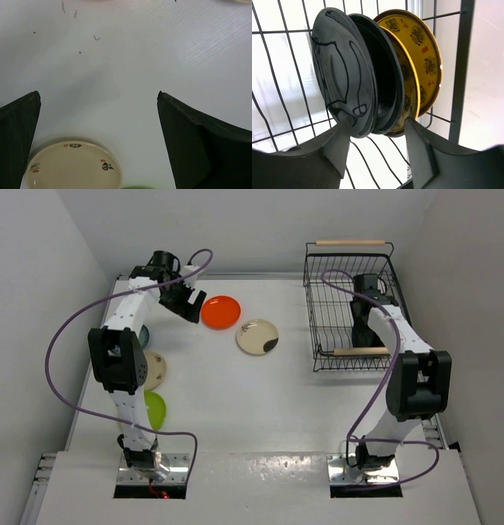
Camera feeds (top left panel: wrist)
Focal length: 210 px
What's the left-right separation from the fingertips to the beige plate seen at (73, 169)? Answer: 0.048m left or so.
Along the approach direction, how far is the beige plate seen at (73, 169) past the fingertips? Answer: I'd say 0.013m.
